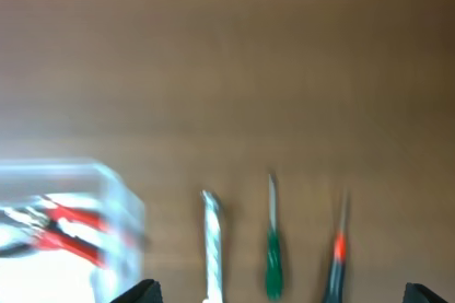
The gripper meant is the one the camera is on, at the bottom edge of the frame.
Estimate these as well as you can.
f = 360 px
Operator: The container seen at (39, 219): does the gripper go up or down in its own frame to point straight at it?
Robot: down
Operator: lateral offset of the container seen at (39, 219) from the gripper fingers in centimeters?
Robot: left: 26.8 centimetres
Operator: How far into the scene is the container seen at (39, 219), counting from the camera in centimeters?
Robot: about 38.8 centimetres
